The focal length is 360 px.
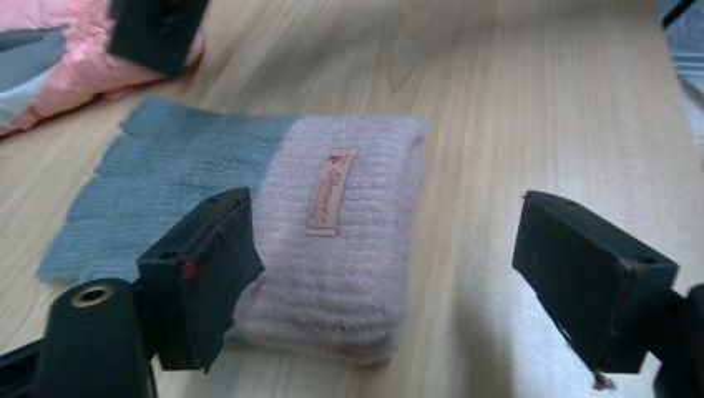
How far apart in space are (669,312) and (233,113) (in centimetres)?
19.7

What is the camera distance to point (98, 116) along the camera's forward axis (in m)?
0.222

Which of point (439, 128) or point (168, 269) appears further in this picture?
point (439, 128)

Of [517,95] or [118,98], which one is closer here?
[517,95]

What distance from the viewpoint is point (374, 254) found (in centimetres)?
12.3

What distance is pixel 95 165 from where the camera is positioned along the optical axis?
0.649ft

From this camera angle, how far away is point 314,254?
126 millimetres

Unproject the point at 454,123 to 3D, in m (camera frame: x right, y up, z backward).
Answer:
(0.048, 0.036, -0.170)

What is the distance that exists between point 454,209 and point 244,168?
0.092 metres

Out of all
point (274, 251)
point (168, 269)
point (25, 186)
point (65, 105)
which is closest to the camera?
point (168, 269)

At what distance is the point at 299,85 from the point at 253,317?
13.3cm

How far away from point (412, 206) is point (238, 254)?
0.079 m

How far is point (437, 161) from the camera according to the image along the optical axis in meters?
0.159

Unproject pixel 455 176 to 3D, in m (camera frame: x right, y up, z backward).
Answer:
(0.044, 0.010, -0.154)

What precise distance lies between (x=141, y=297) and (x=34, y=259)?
5.93 inches

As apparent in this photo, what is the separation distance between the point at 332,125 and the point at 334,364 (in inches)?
3.89

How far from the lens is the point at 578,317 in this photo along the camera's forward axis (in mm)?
74

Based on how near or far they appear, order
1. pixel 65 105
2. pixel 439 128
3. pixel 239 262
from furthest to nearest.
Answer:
pixel 65 105 > pixel 439 128 > pixel 239 262

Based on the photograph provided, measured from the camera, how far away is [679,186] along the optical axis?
0.134 metres

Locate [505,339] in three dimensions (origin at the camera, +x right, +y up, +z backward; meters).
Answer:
(0.050, -0.045, -0.116)

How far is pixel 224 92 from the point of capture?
0.214 meters

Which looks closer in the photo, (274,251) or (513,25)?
(274,251)

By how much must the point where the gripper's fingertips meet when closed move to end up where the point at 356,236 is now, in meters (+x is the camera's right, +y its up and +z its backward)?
(-0.008, -0.006, -0.014)

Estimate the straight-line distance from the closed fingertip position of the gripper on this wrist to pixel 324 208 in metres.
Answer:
0.029

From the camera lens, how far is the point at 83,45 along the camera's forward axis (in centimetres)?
20.3

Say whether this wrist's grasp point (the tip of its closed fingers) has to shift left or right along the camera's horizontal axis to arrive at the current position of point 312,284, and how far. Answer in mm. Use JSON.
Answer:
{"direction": "left", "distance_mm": 23}

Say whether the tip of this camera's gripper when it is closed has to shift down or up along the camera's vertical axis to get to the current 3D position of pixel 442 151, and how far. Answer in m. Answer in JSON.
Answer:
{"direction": "up", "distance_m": 0.029}
